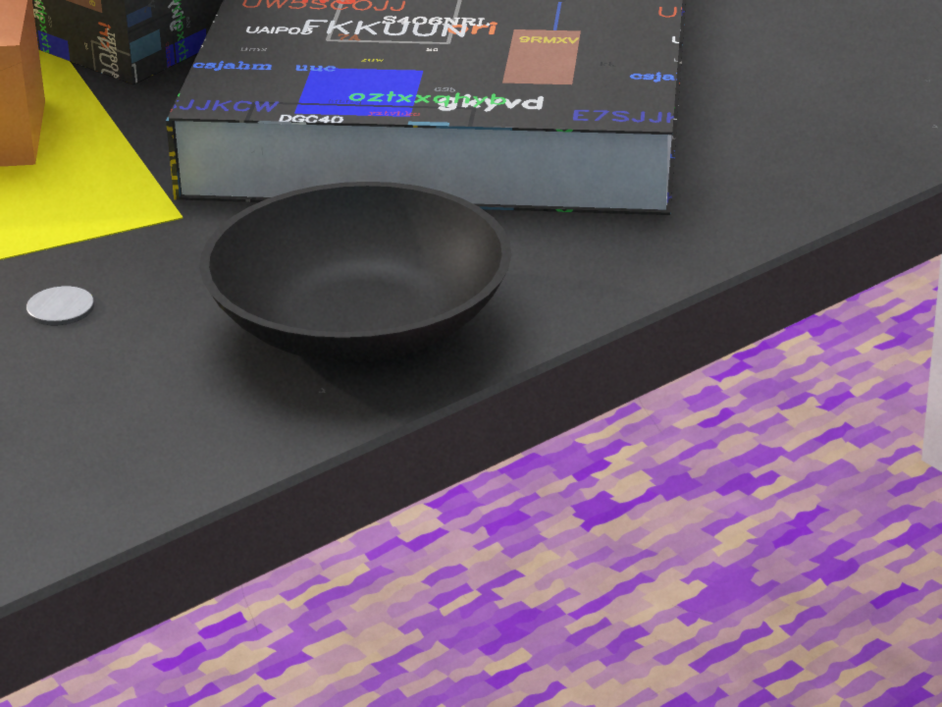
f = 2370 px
Query: What is the depth value of the coin at (60, 305)? (Unit: inches) Reply in plain English.
Result: Looking through the camera, the coin at (60, 305) is about 29.7 inches away.
Query: Please tell me the depth of the bowl at (355, 269) as seen from the camera. (Unit: inches) Reply in plain English.
Result: From where the picture was taken, the bowl at (355, 269) is about 30.1 inches away.
Query: Which of these two is further from the camera: pixel (173, 194), pixel (933, 606)? Reply in plain English.
Result: Of the pair pixel (173, 194) and pixel (933, 606), the one farther out is pixel (933, 606).
Query: Along the viewing direction, how far away is pixel (244, 162)? (Unit: inches) Reply in plain English.
Result: Looking through the camera, pixel (244, 162) is about 31.8 inches away.
Query: Camera distance of pixel (339, 706)? (Unit: inches) Reply in plain English.
Result: Looking through the camera, pixel (339, 706) is about 64.8 inches away.
Query: Where along the depth axis is pixel (378, 141), counting from the camera? (Unit: inches) Reply in plain English.
Result: The camera is separated from pixel (378, 141) by 31.5 inches.
Query: camera to pixel (166, 4) distance pls
(Unit: inches) Reply in plain English.
Result: Seen from the camera, pixel (166, 4) lies at a depth of 35.1 inches.
Query: Pixel (575, 163) — depth? (Unit: inches) Reply in plain English.
Result: Pixel (575, 163) has a depth from the camera of 31.3 inches.
